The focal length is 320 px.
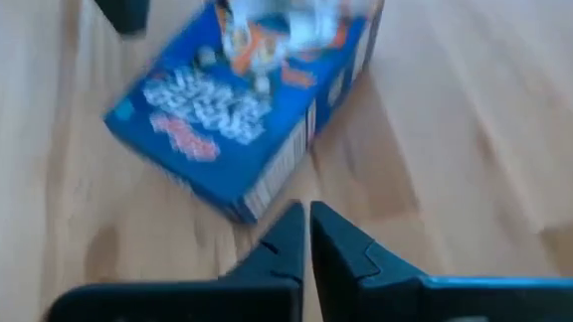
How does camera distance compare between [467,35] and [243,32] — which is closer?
[243,32]

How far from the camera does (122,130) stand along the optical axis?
5.11 inches

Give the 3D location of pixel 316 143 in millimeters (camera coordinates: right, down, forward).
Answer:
(16, -9, 167)

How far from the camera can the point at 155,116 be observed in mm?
131

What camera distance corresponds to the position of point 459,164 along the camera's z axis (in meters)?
0.157

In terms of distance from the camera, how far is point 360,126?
0.555 feet

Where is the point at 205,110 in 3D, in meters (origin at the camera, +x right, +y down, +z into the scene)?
(-0.033, -0.020, 0.130)

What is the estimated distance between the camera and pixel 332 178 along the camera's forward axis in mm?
160

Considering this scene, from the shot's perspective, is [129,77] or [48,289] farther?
[129,77]

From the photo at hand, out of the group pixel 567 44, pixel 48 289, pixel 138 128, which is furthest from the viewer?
pixel 567 44

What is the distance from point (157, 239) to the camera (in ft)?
0.508

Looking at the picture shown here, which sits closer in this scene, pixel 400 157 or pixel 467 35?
pixel 400 157

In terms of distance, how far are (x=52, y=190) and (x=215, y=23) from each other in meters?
0.125

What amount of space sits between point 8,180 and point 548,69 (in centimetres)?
30.1

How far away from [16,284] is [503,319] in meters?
0.198

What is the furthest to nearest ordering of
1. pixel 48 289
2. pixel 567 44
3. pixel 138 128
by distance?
pixel 567 44 → pixel 48 289 → pixel 138 128

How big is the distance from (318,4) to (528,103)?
0.119 metres

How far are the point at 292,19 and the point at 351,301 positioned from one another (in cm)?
12.3

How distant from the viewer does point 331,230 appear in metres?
0.082

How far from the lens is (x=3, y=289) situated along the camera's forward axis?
15.2 centimetres

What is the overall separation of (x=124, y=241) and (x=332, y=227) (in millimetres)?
118

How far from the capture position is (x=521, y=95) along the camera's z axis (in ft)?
0.552

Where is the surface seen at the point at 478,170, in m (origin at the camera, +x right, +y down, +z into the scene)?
(0.092, 0.004, 0.155)
